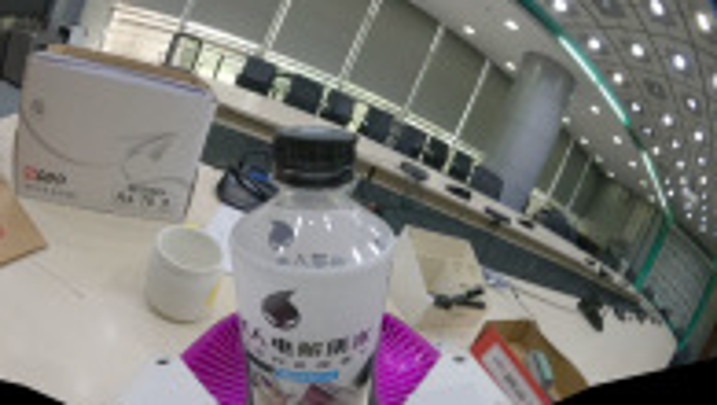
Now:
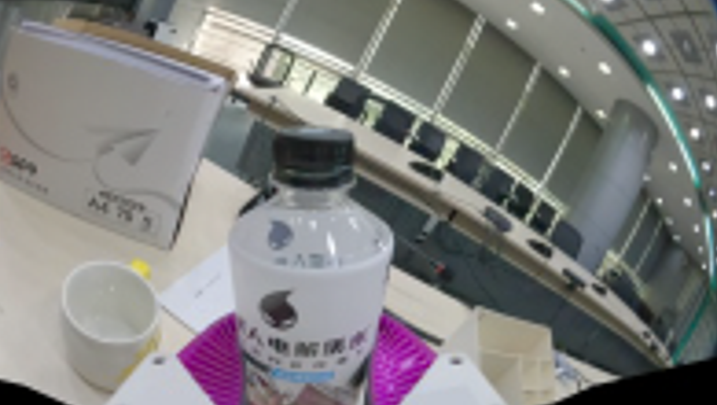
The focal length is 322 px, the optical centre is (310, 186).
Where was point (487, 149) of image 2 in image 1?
[396, 108]
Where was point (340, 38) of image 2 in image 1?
[244, 20]
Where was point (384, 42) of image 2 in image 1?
[287, 18]
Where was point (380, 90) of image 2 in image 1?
[285, 64]
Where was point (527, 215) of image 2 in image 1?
[444, 166]
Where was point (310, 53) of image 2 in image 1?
[216, 37]
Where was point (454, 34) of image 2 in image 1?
[355, 5]
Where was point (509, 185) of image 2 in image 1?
[422, 140]
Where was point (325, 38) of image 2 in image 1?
[230, 21]
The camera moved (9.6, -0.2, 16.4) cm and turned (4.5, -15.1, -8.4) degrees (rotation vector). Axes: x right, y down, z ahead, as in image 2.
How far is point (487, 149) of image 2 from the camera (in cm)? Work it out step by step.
In image 1: (396, 108)
Lens distortion: too large to triangulate
Depth ≈ 476.6 cm
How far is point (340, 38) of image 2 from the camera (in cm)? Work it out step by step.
In image 1: (244, 20)
Lens distortion: too large to triangulate
Depth ≈ 452.6 cm
